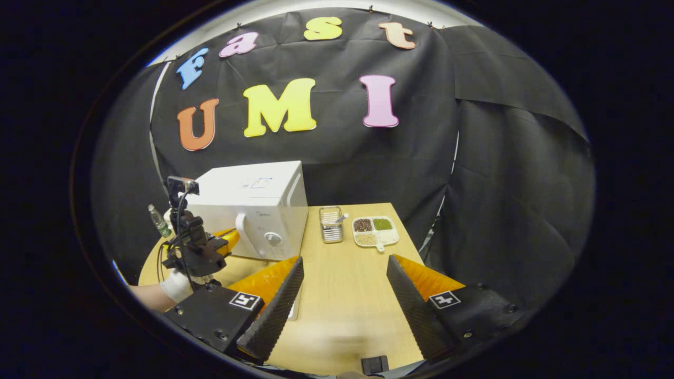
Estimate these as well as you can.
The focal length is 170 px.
The distance separating the spot at (x=354, y=319) and the microwave at (x=252, y=206) is roughly forty centimetres.
From the lens, the spot at (x=264, y=99) is about sixty-three centimetres away.
Along the camera's viewing axis, the microwave at (x=252, y=206) is thirty-six centimetres out.
From where the picture was taken, the spot at (x=251, y=143) is about seventy-two centimetres away.
The spot at (x=354, y=319) appears at a camera distance of thirty centimetres.
distance from the spot at (x=424, y=114) to the spot at (x=215, y=193) is roughly ninety-five centimetres
